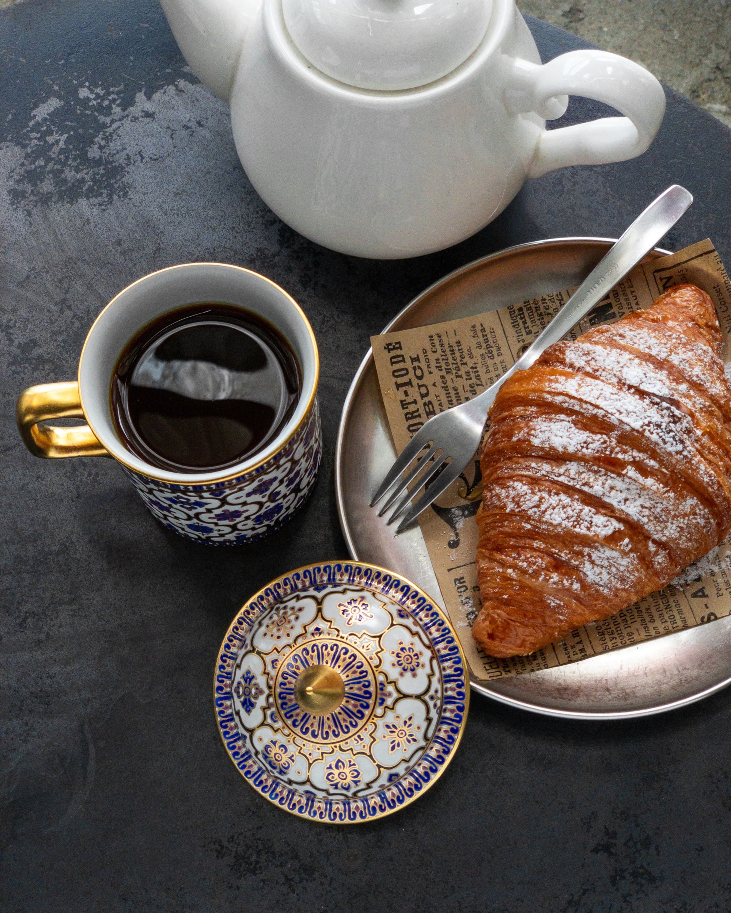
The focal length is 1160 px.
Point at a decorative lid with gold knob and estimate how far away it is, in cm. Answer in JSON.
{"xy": [340, 691], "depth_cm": 39.8}
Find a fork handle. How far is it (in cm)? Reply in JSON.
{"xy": [604, 277], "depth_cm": 41.5}
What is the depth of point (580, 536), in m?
0.388
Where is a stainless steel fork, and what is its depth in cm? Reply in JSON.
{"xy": [472, 413], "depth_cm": 41.4}
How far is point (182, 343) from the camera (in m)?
0.382
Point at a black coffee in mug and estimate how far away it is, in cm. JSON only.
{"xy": [204, 387], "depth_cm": 38.3}
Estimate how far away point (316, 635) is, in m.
0.402
